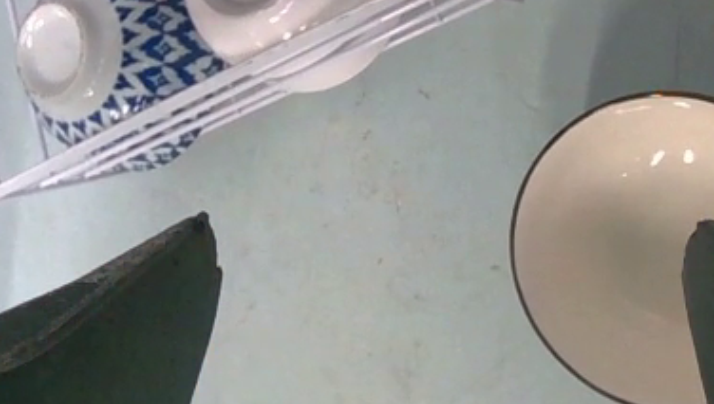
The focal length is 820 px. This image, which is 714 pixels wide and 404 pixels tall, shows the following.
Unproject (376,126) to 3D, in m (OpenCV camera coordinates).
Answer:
(0.011, -0.038, 0.409)

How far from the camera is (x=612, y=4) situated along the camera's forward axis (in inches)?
13.57

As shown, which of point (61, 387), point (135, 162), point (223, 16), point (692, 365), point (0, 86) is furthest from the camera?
point (0, 86)

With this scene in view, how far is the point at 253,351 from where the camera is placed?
0.451 metres

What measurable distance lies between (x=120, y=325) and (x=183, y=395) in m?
0.030

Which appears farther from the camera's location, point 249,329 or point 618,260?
point 249,329

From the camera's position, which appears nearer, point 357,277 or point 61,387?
point 61,387

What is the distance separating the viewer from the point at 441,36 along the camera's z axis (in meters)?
0.389

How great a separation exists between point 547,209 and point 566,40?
9.2 cm

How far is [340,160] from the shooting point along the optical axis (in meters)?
0.420

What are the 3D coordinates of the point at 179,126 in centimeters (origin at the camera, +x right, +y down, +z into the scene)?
(-8.4, -3.7, 40.7)

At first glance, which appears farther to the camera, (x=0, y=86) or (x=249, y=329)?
(x=0, y=86)

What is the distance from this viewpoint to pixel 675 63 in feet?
1.088

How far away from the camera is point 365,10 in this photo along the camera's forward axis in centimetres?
32.6

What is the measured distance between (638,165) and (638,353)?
0.073 meters

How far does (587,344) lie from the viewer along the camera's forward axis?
30.2 cm

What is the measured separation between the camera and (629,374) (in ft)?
0.966

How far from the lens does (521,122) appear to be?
36.9cm

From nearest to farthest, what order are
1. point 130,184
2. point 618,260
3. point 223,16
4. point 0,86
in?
point 618,260, point 223,16, point 130,184, point 0,86

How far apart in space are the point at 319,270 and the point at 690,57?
0.209 meters

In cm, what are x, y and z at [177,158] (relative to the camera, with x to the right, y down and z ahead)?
(-9.9, -2.6, 47.7)

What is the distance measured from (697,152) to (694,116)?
2.7 cm

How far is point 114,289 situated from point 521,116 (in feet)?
0.931
